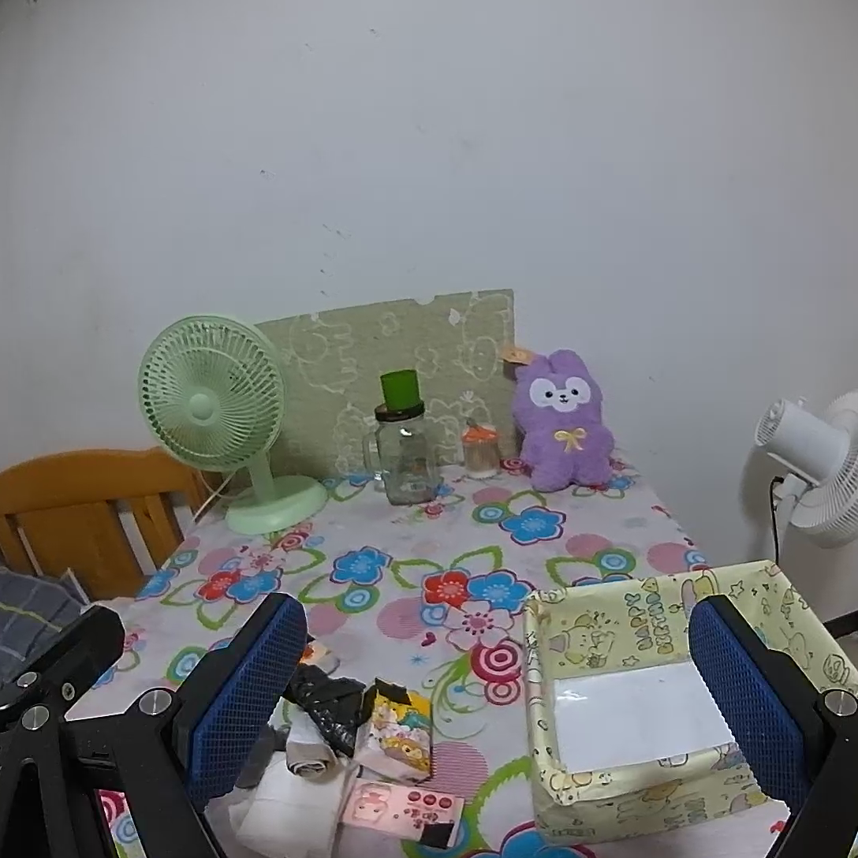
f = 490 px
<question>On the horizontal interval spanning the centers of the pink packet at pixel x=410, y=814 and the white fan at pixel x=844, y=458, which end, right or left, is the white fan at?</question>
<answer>right</answer>
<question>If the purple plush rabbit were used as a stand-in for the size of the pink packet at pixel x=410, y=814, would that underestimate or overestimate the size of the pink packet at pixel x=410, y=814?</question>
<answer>overestimate</answer>
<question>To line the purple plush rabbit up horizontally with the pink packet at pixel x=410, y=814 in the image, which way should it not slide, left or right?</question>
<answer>right</answer>
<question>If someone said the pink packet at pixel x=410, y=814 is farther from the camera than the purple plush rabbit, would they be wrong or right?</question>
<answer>wrong</answer>
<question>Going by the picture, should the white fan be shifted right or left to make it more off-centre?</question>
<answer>right</answer>
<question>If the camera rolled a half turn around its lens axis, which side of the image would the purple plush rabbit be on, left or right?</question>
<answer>left</answer>
